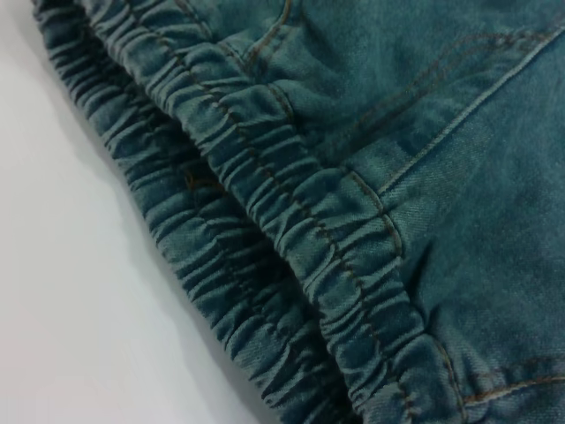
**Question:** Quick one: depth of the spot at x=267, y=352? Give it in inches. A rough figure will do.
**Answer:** 7 in

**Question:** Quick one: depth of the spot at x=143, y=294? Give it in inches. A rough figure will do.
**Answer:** 7 in

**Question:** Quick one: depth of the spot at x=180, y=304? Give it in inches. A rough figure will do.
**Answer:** 7 in

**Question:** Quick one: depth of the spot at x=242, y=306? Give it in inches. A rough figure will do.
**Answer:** 7 in

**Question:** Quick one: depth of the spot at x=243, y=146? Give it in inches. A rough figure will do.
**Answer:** 8 in

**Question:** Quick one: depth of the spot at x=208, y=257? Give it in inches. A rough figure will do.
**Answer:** 7 in

